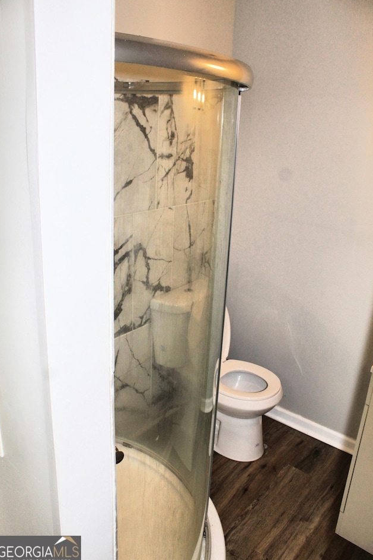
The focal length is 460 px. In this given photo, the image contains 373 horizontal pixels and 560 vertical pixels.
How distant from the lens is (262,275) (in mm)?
2614

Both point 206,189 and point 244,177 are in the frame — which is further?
point 244,177

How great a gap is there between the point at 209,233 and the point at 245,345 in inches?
69.5

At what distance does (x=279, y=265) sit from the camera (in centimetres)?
253

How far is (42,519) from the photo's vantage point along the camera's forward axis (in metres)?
0.79

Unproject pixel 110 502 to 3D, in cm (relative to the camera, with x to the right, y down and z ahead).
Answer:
(-13, 39, 80)

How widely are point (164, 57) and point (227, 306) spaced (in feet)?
6.76

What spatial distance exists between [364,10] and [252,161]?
33.4 inches

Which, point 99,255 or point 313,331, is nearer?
point 99,255

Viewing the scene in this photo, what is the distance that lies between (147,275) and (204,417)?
556 mm

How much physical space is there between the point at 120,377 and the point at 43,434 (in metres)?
0.31

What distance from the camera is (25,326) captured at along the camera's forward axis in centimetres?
70

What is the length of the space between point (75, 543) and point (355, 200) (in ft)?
6.38

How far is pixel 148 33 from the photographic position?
1.92 metres

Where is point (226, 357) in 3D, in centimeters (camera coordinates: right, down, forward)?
(23, 44, 261)

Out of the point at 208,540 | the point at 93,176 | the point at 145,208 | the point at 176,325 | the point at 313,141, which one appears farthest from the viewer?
the point at 313,141

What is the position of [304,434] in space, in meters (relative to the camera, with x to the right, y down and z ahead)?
(0.67, 0.88, 2.62)

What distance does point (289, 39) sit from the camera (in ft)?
7.41

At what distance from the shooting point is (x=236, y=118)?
3.79ft

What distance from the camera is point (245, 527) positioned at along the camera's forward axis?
1975 mm

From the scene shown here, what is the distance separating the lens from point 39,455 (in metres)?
0.75

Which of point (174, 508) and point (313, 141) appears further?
point (313, 141)

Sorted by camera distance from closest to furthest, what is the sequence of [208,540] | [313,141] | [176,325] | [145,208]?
[145,208] → [176,325] → [208,540] → [313,141]
